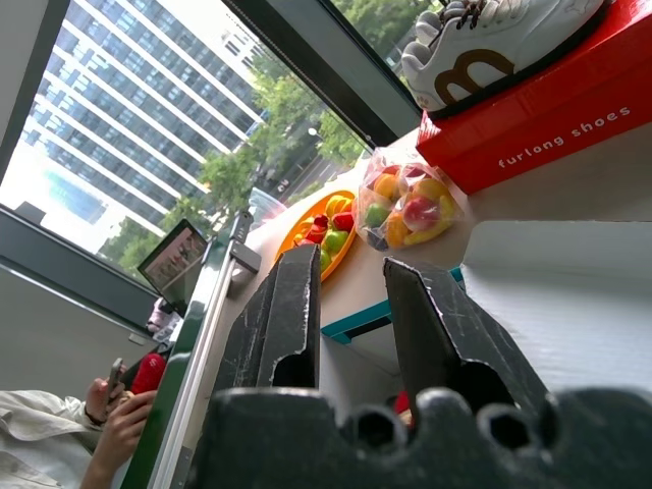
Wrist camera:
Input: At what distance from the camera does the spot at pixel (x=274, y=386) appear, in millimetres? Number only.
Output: 63
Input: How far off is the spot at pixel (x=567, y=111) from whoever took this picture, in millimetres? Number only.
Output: 321
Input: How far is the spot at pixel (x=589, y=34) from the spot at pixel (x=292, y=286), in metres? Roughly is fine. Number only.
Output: 0.34
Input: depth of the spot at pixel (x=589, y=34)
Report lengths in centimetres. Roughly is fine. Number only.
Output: 29
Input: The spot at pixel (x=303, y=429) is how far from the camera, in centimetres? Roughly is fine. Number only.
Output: 5
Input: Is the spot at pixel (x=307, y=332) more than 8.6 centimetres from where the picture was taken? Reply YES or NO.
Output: NO
